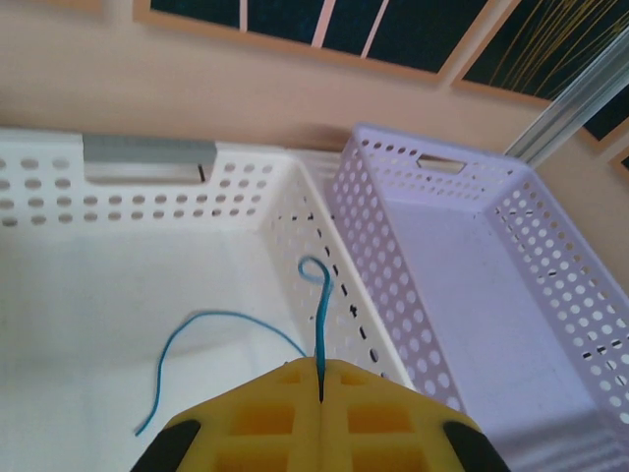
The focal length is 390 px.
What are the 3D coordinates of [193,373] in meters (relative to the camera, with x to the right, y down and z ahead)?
(-0.076, 0.086, 0.247)

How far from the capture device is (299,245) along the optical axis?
0.292 meters

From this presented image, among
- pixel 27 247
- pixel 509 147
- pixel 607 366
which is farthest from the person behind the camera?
pixel 509 147

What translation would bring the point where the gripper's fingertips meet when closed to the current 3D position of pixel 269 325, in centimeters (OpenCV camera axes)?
(-3.3, 3.1, 19.5)

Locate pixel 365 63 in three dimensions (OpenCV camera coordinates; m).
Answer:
(0.053, -0.177, 0.393)

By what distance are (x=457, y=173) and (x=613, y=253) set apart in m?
0.304

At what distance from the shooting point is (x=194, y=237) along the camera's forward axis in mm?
304

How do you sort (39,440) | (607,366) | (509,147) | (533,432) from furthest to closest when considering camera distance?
1. (509,147)
2. (607,366)
3. (533,432)
4. (39,440)

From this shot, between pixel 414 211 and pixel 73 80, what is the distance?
0.351 meters

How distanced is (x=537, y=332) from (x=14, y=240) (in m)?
0.465

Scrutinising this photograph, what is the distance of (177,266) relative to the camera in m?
0.286

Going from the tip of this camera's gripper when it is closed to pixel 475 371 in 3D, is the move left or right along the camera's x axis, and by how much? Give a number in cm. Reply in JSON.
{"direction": "right", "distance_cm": 14.2}

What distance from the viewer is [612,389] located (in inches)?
14.49

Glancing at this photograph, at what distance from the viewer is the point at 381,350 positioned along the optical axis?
0.226m

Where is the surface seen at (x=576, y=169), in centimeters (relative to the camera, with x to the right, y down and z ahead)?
(40.2, -10.4, 58.7)

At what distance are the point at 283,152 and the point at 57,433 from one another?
21.7 centimetres

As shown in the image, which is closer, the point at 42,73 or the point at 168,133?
the point at 42,73

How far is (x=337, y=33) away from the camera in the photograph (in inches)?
13.95

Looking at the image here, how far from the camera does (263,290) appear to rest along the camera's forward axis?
0.305 meters

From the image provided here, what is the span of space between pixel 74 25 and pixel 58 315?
0.202 meters

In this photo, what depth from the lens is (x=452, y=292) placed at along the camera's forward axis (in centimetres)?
39.2

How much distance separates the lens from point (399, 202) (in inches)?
17.55

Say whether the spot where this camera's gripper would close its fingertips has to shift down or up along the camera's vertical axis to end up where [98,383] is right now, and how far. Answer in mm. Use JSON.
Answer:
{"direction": "down", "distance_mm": 50}

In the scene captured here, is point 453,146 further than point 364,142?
Yes

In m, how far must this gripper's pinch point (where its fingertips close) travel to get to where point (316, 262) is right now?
0.174

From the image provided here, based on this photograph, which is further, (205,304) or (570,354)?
(570,354)

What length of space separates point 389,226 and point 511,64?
12.95 inches
